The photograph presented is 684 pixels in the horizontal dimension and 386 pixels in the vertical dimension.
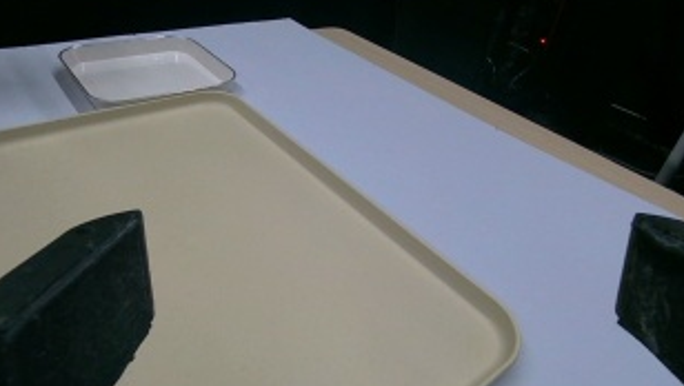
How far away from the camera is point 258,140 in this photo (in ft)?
1.442

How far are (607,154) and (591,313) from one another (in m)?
1.703

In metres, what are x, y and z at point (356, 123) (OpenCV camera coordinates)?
(0.015, -0.072, 0.495)

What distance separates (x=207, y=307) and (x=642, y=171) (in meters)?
1.798

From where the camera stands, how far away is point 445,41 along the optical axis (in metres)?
1.610

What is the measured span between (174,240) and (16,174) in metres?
0.145

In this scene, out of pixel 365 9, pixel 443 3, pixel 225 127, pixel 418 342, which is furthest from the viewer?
pixel 443 3

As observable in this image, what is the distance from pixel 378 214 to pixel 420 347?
0.363 ft

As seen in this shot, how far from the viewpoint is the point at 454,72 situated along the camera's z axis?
69.37 inches

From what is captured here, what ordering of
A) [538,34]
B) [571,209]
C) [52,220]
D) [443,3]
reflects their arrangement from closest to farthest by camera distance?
[52,220], [571,209], [443,3], [538,34]

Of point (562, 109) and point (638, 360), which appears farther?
point (562, 109)

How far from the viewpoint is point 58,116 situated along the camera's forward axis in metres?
0.438

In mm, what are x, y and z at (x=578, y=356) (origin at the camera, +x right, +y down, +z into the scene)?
(141, 97, 284)

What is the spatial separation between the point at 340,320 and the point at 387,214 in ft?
0.320

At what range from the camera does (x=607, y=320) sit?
310mm

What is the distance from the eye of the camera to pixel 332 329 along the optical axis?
0.278m

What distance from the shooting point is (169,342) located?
25.9 centimetres

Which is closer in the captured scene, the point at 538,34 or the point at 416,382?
the point at 416,382

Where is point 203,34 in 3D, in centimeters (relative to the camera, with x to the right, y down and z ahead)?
(-18.9, -21.7, 65.9)

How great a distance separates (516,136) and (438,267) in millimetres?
282

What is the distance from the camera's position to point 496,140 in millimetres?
500

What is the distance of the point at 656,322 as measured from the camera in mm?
77

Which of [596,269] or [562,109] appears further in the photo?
[562,109]
